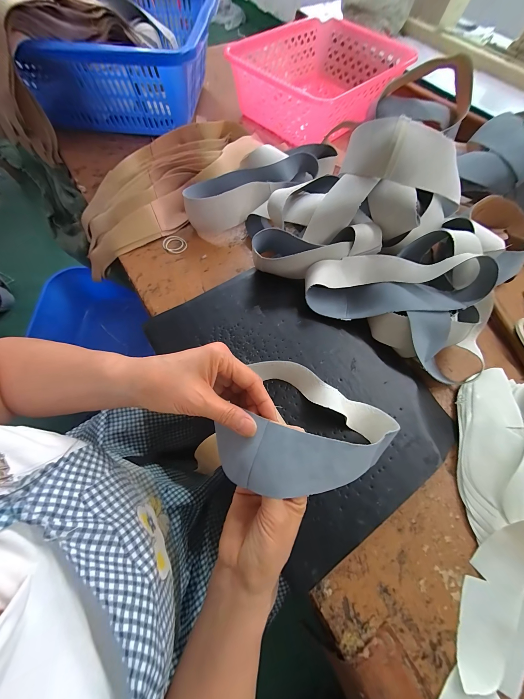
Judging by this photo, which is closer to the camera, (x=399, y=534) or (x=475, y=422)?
(x=399, y=534)

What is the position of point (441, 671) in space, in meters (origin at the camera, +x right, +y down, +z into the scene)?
(0.194, 0.348, 0.267)

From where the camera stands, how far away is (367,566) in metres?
0.30

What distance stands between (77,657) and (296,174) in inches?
26.90

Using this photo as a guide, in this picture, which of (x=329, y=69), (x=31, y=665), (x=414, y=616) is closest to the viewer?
(x=31, y=665)

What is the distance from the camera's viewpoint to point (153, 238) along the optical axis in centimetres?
48.5

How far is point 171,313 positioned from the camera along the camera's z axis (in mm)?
408

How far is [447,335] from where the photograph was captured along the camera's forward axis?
1.173ft

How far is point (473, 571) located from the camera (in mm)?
302

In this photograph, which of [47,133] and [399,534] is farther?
[47,133]

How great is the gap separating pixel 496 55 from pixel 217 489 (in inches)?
50.90

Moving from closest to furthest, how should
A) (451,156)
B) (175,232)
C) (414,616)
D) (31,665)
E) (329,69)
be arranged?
(31,665) → (414,616) → (451,156) → (175,232) → (329,69)

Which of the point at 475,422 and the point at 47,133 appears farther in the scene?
the point at 47,133

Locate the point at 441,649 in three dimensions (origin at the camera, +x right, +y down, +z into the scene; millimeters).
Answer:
(199, 333, 274)

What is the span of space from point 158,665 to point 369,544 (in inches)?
10.12

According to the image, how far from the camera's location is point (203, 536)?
38.2cm

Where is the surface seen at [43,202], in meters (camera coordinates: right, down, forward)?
(-1.217, -0.820, 1.376)

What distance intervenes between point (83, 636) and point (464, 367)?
21.15 inches

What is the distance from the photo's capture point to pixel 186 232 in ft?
1.65

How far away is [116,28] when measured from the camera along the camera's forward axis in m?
0.49

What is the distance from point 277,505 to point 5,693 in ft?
0.58

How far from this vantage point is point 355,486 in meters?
0.32

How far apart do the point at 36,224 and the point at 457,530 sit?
1.98 meters
